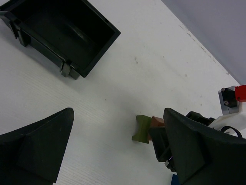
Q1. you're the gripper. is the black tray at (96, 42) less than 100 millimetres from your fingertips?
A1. no

